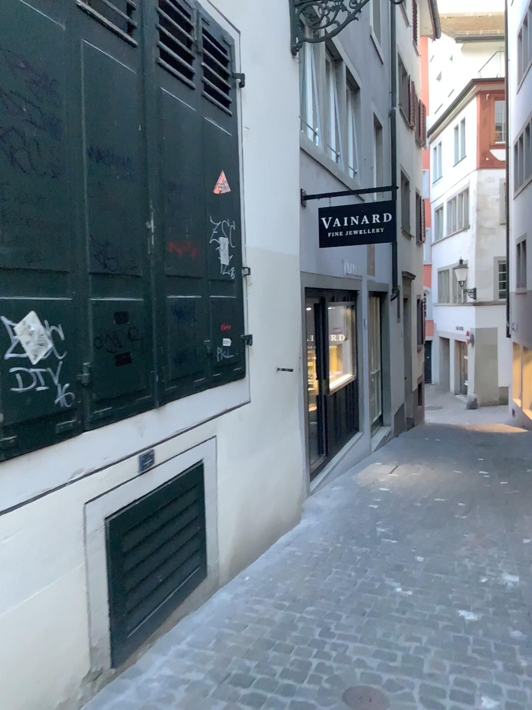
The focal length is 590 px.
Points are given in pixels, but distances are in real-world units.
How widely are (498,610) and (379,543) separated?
1130 mm

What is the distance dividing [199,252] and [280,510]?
2192mm

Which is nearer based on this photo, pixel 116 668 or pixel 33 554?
pixel 33 554

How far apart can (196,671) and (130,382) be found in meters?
1.24

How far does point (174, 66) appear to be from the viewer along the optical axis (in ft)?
9.20

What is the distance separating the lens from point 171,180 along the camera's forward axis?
2.78 metres

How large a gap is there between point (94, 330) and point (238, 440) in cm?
160

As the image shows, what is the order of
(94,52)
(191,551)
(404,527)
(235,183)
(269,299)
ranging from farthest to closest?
(404,527) > (269,299) > (235,183) > (191,551) > (94,52)

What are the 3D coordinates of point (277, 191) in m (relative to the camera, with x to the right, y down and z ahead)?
(0.09, -1.10, 4.19)

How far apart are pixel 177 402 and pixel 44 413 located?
0.97 m

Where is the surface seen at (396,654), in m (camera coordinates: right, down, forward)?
(0.60, 1.40, 2.69)

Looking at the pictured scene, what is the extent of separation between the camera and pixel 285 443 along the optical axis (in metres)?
4.43

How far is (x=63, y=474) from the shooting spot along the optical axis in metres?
2.10

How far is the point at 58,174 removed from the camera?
202 cm

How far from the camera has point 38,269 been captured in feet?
6.36

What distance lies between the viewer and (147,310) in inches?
103

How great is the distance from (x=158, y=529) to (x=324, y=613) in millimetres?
1027

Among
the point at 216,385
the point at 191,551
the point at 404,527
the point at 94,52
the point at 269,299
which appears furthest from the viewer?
the point at 404,527

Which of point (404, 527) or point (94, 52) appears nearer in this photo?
point (94, 52)

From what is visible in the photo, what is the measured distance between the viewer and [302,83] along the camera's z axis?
15.2 ft

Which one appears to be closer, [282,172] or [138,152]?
[138,152]

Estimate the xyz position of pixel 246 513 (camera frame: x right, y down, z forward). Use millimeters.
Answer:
(-116, 1059, 3775)

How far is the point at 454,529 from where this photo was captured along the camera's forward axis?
15.3ft
